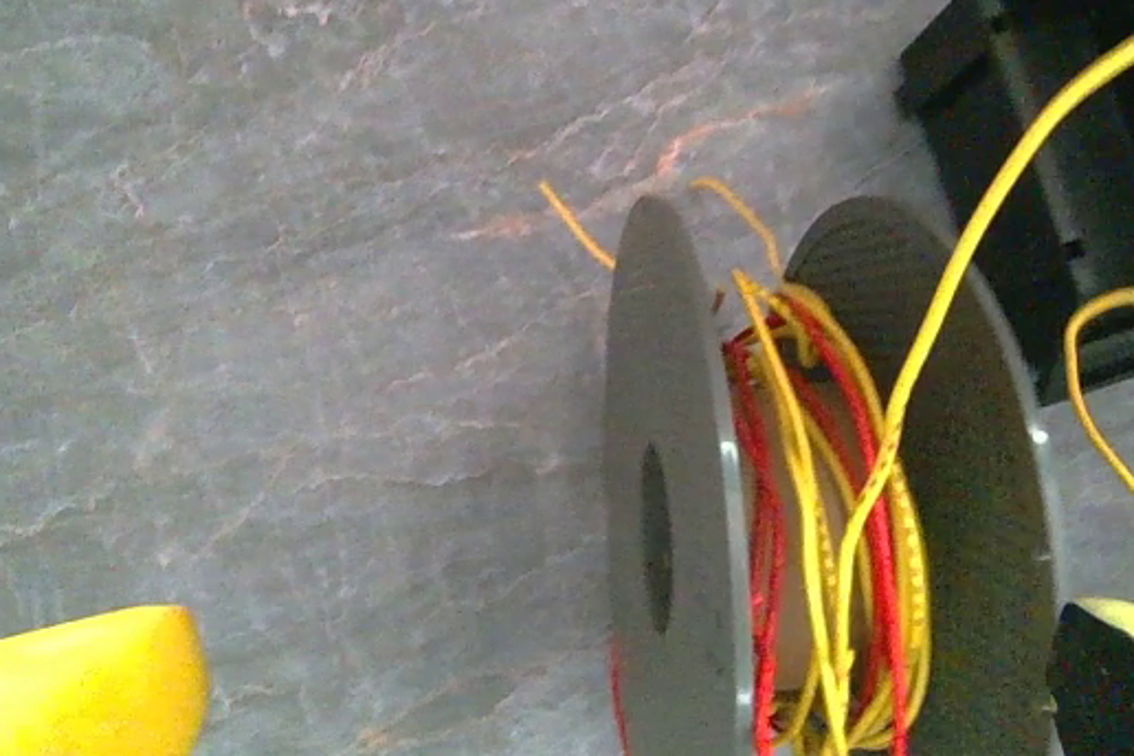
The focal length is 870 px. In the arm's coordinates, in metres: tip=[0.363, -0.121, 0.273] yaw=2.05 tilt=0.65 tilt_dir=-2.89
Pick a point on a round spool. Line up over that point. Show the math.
Round spool: at (983, 737)
Where the gripper would land: (517, 529)
Offset right in the image: about 0.096 m
Offset up in the image: about -0.039 m
Image right, in the arm's axes = (cos(yaw), sin(yaw)) = (cos(2.05), sin(2.05)) = (-0.461, 0.887)
Image up, in the arm's axes = (-sin(yaw), cos(yaw)) = (-0.887, -0.461)
Move = offset right * image right + offset up * image up = 0.096 * (-0.461, 0.887) + (-0.039) * (-0.887, -0.461) = (-0.010, 0.103) m
New position = tip + move = (0.363, -0.121) + (-0.010, 0.103) = (0.353, -0.018) m
Length of the move = sqrt((-0.010)^2 + 0.103^2) = 0.103 m
Lined up already (within 0.02 m)? 0.103 >= 0.02, so no
